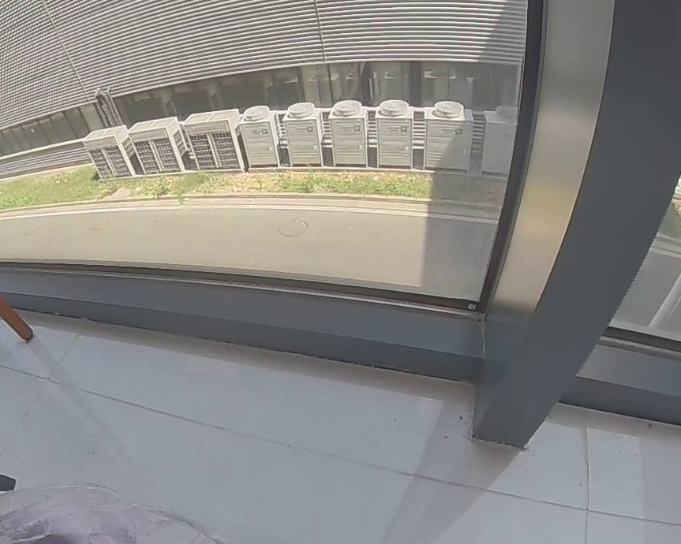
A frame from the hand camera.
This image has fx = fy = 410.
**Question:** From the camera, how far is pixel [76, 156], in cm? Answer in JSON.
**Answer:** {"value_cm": 51.1}

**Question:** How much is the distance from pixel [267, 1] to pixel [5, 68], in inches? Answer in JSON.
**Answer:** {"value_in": 14.6}

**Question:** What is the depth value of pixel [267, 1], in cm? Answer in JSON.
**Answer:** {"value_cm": 36.4}

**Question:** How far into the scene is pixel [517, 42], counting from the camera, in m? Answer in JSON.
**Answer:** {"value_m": 0.356}

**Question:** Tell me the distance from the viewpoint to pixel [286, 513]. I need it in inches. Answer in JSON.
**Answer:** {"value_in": 15.9}

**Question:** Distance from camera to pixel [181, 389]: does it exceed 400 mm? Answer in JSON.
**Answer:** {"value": true}

